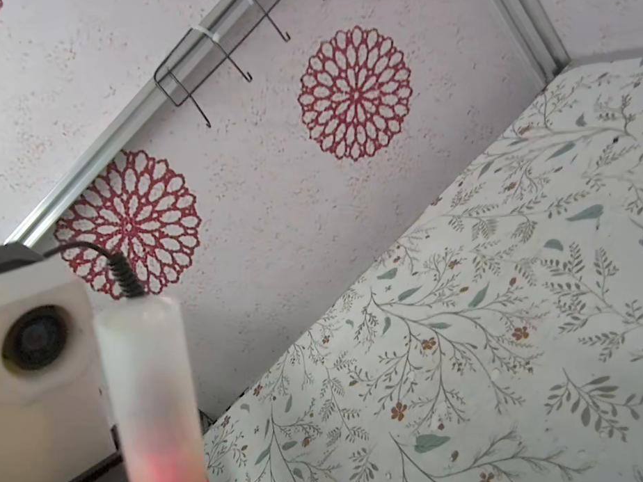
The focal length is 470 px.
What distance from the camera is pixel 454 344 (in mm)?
479

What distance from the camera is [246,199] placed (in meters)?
0.69

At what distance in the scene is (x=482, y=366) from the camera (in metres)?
0.44

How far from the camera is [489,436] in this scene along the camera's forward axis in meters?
0.39

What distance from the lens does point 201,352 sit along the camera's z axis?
0.71 metres

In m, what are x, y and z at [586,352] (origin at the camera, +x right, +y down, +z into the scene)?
(0.194, 0.081, 0.390)

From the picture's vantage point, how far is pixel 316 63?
0.68 m

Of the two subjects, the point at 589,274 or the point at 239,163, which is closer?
the point at 589,274

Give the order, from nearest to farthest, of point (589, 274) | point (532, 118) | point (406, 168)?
point (589, 274) < point (532, 118) < point (406, 168)

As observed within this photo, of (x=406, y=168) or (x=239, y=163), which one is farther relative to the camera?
(x=406, y=168)

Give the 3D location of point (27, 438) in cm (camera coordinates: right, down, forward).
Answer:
(-9.4, 5.9, 13.3)

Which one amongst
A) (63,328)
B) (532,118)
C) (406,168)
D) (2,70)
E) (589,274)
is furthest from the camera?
(406,168)

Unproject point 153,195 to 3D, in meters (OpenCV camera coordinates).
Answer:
(-0.243, -0.062, 0.639)

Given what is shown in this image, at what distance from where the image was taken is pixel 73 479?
15.1cm

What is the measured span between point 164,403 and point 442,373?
41.8 centimetres

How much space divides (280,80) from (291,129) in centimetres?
6.5

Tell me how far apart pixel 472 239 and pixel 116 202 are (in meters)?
0.46

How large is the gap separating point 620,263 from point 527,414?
0.474 feet

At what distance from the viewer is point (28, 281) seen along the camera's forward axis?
12.0cm

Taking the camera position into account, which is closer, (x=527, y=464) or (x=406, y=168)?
(x=527, y=464)

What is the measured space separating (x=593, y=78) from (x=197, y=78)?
0.49 m

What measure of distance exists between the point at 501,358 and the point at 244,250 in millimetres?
389

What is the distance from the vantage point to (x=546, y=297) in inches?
17.81
